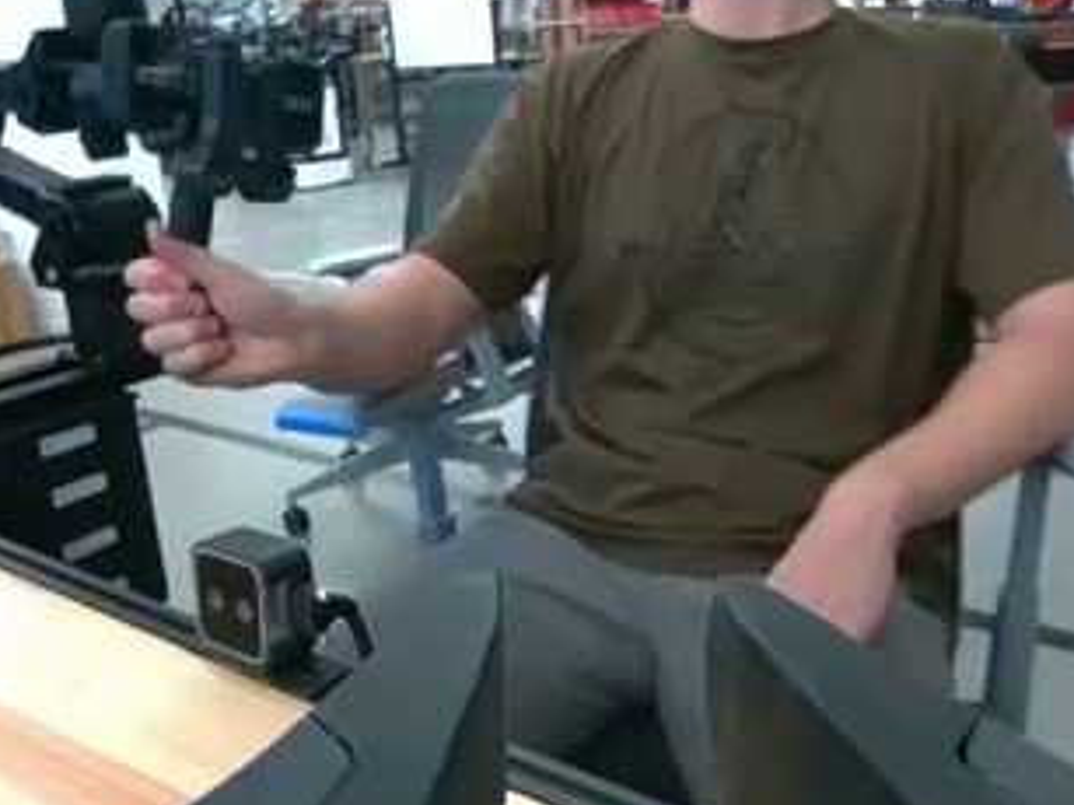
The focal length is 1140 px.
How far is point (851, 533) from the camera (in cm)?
60.5
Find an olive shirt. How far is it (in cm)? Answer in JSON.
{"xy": [785, 201], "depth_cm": 68.7}
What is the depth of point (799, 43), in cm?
69.3
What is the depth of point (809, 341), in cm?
69.0
